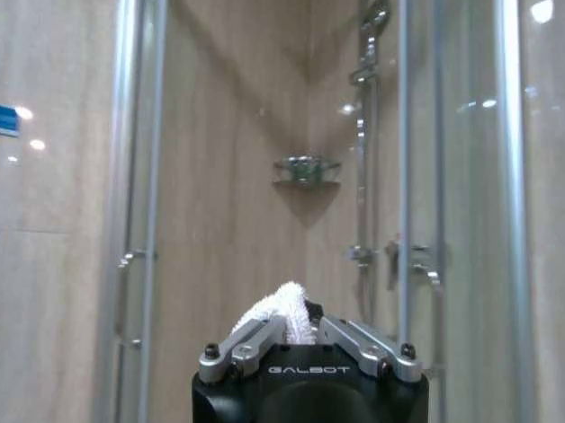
Q: How much is the distance from the surface at [494, 118] to the surface at [209, 220]? In cm, please. Number only.
A: 95.9
Q: What's the range from the camera to the surface at [51, 367]? In cm, please. Number only.
A: 83.9
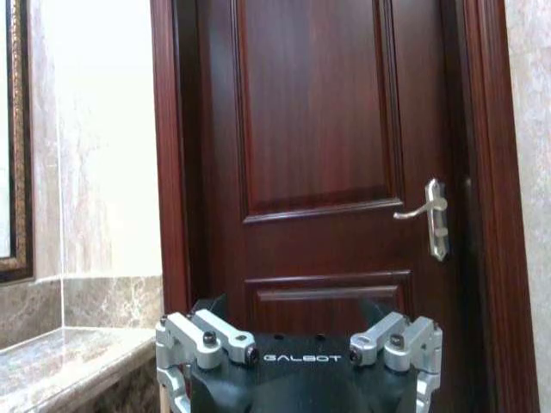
Q: How much is the distance from the surface at [419, 231] to the surface at [52, 153]? In cm, please. Number only.
A: 109.9
Q: What's the range from the camera to the surface at [420, 136]? In cm, please. Number only.
A: 68.9
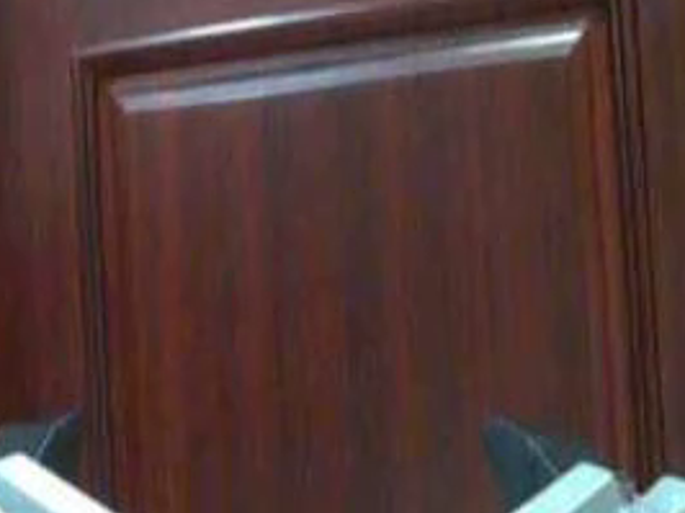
Q: How much is the distance from the surface at [6, 287] to the surface at [343, 341]? In cm, please. Number only.
A: 30.1
Q: What's the range from the camera to the surface at [220, 421]? In cm, please. Number only.
A: 69.3
